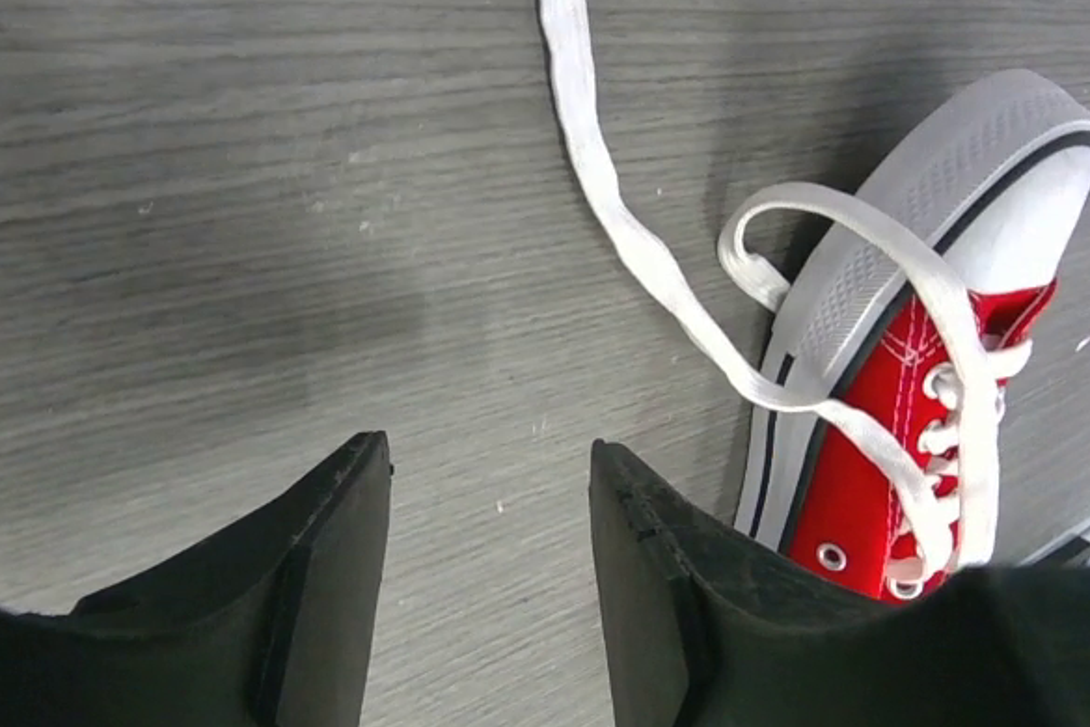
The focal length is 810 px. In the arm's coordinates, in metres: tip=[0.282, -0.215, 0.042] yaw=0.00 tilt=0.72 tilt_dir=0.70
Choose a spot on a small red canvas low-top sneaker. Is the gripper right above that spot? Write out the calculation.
Small red canvas low-top sneaker: at (913, 301)
Where the gripper would land: (408, 388)
Offset right in the image ≈ 0.118 m
Offset up in the image ≈ 0.008 m
Image right, in the arm's axes = (cos(yaw), sin(yaw)) = (cos(0.00), sin(0.00)) = (1.000, 0.000)
Image up, in the arm's axes = (-sin(yaw), cos(yaw)) = (0.000, 1.000)
Move = offset right * image right + offset up * image up = 0.118 * (1.000, 0.000) + 0.008 * (0.000, 1.000) = (0.118, 0.008) m
Target = tip + move = (0.282, -0.215) + (0.118, 0.008) = (0.400, -0.207) m
Length of the move = sqrt(0.118^2 + 0.008^2) = 0.118 m
Lined up (within 0.02 m)? 0.118 >= 0.02, so no
